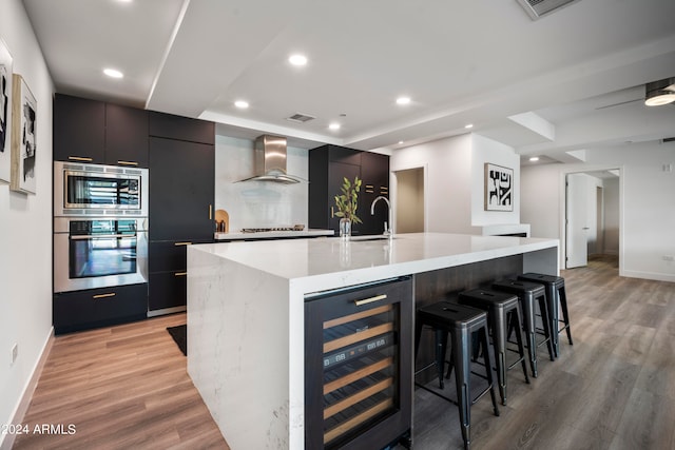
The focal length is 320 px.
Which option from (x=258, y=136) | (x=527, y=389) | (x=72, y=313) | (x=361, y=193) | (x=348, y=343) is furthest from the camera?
(x=361, y=193)

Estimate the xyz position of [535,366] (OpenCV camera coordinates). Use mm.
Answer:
(1393, 996, 2230)

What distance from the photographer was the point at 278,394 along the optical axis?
1119 millimetres

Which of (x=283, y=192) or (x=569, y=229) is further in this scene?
(x=569, y=229)

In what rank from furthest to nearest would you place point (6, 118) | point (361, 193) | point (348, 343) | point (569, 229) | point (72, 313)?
point (569, 229) → point (361, 193) → point (72, 313) → point (6, 118) → point (348, 343)

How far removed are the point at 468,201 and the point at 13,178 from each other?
5009 mm

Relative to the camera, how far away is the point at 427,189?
555 centimetres

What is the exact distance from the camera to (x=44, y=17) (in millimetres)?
2168

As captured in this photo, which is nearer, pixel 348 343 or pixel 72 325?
pixel 348 343

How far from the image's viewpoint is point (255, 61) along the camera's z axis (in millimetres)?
2857

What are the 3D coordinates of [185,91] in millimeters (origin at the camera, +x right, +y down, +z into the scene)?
(-1471, -1293, 3057)

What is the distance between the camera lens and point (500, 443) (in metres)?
1.59

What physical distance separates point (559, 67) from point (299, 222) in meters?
4.09

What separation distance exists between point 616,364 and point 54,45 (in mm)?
5046

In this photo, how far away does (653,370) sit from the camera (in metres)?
2.33

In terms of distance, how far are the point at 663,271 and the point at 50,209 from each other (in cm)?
889

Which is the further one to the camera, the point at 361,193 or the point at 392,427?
the point at 361,193

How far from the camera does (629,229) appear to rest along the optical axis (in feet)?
19.5

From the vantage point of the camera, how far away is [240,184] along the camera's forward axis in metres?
4.95

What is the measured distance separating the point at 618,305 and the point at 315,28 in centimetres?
484

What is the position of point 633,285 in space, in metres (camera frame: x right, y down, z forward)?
(4.91, 1.00, 5.25)

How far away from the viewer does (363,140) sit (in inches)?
203

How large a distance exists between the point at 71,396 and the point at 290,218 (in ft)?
12.4
